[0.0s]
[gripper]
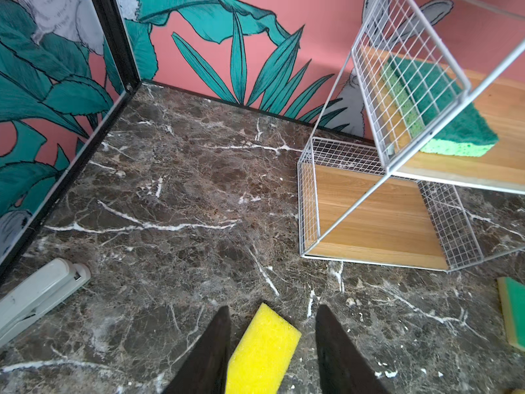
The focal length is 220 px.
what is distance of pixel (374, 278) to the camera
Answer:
39.9 centimeters
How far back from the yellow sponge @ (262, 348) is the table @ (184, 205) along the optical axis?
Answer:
10.0 centimeters
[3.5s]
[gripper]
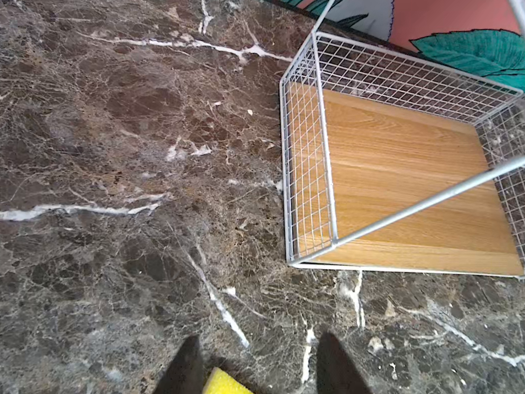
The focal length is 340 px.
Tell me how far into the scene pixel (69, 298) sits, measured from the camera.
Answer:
25.5 centimeters
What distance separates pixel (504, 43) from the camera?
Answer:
52.3 centimeters
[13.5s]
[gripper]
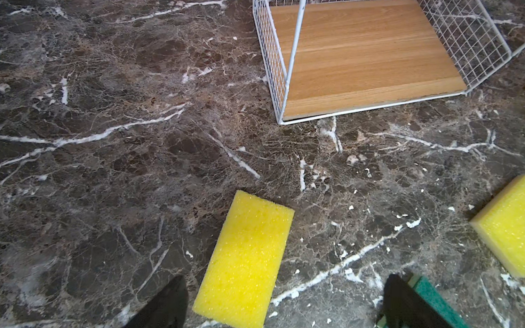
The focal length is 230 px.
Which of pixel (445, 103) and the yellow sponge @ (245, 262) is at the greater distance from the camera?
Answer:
pixel (445, 103)
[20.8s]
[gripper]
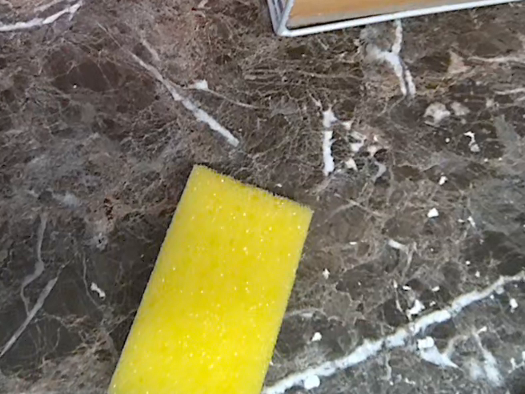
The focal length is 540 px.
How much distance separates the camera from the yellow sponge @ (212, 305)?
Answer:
27.2 centimeters
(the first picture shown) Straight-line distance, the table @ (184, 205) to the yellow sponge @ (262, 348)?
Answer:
24.7 centimeters
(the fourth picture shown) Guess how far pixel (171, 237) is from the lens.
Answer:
27.8 centimeters
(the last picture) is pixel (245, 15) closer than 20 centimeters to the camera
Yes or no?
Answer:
no
